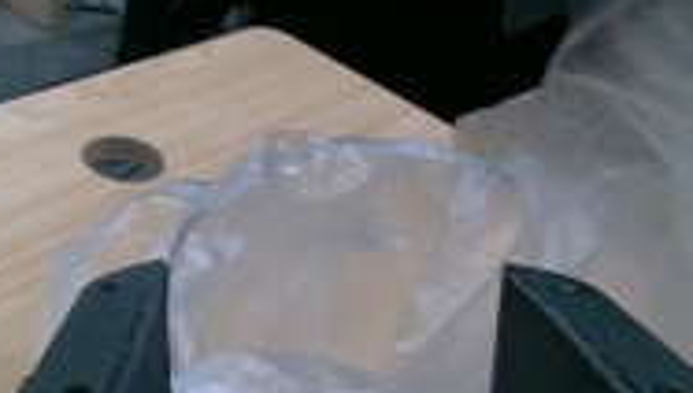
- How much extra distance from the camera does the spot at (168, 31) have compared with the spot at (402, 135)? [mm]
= 1072
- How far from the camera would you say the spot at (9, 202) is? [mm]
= 414
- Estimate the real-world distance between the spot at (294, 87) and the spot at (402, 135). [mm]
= 89
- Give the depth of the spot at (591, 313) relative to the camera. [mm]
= 92
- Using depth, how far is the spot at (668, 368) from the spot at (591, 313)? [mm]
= 13
